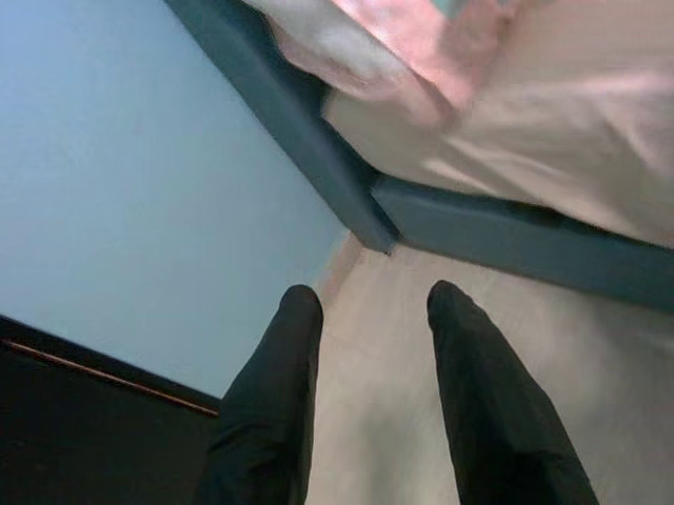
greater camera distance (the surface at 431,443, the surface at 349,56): the surface at 431,443
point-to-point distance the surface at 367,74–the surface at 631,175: 28.9 centimetres
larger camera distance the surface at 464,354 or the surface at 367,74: the surface at 367,74
